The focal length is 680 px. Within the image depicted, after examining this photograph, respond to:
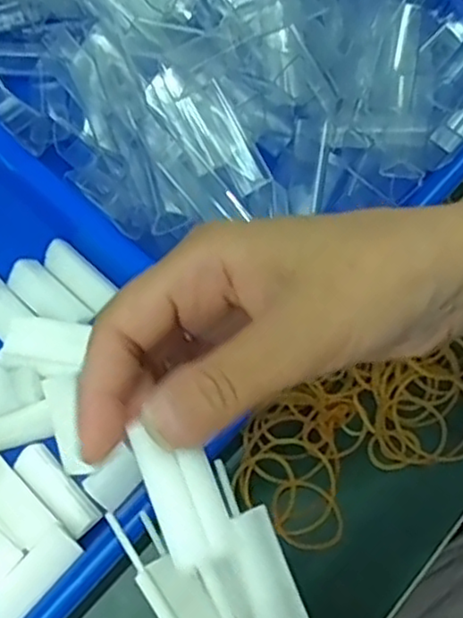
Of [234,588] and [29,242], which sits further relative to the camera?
[29,242]

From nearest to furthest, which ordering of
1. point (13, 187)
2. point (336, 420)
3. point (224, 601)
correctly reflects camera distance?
point (224, 601), point (336, 420), point (13, 187)

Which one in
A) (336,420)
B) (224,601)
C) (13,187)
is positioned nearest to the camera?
(224,601)

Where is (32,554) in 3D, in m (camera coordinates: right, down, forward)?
(-0.086, 0.106, 0.291)

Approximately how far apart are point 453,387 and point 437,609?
0.428 ft

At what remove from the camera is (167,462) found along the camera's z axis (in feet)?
0.669

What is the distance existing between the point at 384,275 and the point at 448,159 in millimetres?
185

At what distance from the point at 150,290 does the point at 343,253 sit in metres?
0.060

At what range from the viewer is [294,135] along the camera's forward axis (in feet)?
1.177

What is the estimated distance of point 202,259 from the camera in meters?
0.214

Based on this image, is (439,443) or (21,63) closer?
(439,443)

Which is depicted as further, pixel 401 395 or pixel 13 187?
pixel 13 187

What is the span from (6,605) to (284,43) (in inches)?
11.38

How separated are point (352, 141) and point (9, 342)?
0.646 ft

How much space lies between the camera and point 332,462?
0.329 metres

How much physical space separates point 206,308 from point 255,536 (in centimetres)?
7.2

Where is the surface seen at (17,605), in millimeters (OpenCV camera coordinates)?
(-90, 125, 283)

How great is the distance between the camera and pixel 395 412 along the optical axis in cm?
33.7

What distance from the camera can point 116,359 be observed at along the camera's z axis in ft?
0.699

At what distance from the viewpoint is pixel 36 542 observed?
293mm

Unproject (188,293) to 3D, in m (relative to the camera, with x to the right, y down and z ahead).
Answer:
(-0.014, -0.005, 0.216)

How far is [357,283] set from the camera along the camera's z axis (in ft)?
0.660

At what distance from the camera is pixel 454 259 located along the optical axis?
0.210 metres
